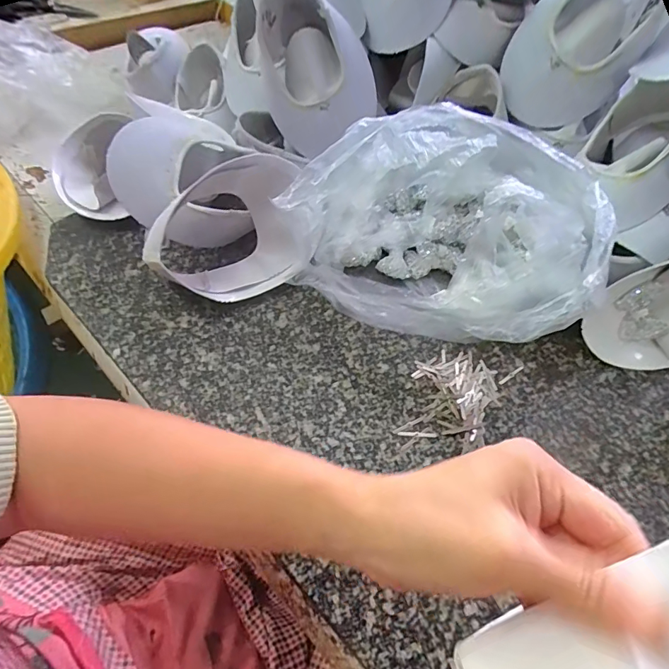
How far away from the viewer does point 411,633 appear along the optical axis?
0.264 meters

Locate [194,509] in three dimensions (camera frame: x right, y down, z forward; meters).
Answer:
(-0.063, 0.079, 0.195)

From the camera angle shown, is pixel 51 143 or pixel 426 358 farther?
pixel 51 143

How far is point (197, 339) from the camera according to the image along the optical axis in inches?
14.62

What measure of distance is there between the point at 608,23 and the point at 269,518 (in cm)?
49.8

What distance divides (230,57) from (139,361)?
38.2 centimetres

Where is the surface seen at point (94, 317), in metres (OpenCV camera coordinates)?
(-0.208, -0.014, 0.375)

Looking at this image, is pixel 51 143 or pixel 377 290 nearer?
pixel 377 290

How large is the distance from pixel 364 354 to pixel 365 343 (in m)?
0.011

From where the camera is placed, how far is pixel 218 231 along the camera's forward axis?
1.362 ft

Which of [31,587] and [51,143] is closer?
[31,587]

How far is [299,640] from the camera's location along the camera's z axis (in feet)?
1.161

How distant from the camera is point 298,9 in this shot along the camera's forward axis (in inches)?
16.46

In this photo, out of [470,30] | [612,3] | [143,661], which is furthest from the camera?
[470,30]

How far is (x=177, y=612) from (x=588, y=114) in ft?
1.914

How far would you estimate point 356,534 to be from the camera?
0.563ft

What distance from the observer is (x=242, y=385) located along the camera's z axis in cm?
35.1

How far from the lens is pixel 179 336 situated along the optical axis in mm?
372

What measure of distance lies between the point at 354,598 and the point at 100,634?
0.199m

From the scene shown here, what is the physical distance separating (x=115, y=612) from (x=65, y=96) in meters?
0.581

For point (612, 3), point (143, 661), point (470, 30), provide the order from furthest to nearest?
point (470, 30) → point (612, 3) → point (143, 661)

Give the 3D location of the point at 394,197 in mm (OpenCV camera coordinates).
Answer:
(59, -133, 420)

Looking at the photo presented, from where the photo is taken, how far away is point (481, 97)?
0.475m
